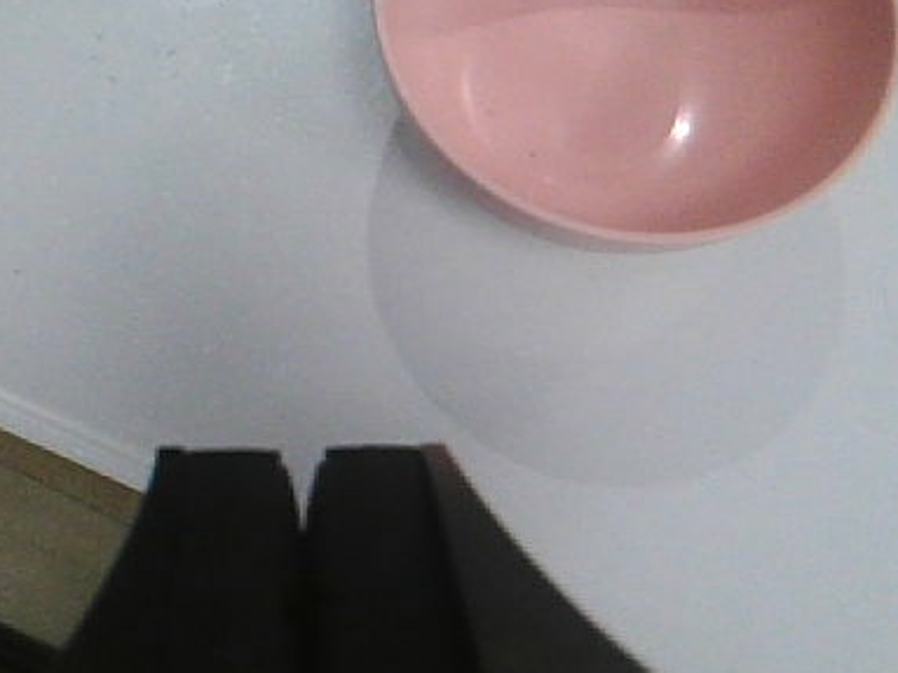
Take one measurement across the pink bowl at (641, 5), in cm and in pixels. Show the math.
Physical size: about 13.1 cm
Opposite edges: (376, 14), (896, 14)
Apparent size = 896 - 376 = 520 px
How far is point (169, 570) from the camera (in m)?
0.090
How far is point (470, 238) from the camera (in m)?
0.342
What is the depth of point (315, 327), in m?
0.332
